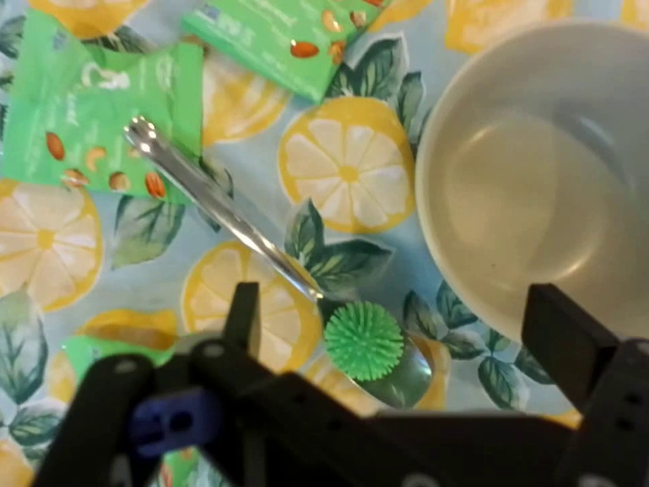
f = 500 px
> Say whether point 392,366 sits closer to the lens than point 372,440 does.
no
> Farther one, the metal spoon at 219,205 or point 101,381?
the metal spoon at 219,205
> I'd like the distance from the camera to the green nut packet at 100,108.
25.1 centimetres
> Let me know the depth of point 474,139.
27.4 centimetres
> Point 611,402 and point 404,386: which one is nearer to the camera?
point 611,402
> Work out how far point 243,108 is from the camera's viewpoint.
27.5 centimetres
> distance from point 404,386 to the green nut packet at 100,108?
21.1 centimetres
